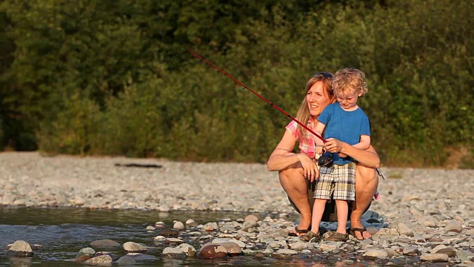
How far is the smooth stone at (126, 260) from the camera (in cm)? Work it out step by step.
Edges: (116, 261), (135, 260)
Real size: about 12.2 cm
Size in the image = sqrt((135 - 116)^2 + (261 - 260)^2) = 19 px
Focal length: about 1400 px
Distance = focal length * real size / size in the image = 1400 * 12.2 / 19 = 898.9 cm
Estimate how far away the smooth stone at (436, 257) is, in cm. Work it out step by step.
Edges: (419, 257), (449, 257)
Real size: about 18.3 cm
Size in the image = 449 - 419 = 30 px
Distance = focal length * real size / size in the image = 1400 * 18.3 / 30 = 854.0 cm
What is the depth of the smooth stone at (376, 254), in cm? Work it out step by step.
Edges: (364, 252), (387, 254)
Real size: about 15.3 cm
Size in the image = sqrt((387 - 364)^2 + (254 - 252)^2) = 23 px
Distance = focal length * real size / size in the image = 1400 * 15.3 / 23 = 931.3 cm
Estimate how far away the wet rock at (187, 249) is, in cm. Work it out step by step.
Edges: (181, 243), (194, 256)
Real size: about 12.1 cm
Size in the image = sqrt((194 - 181)^2 + (256 - 243)^2) = 18 px
Distance = focal length * real size / size in the image = 1400 * 12.1 / 18 = 941.1 cm
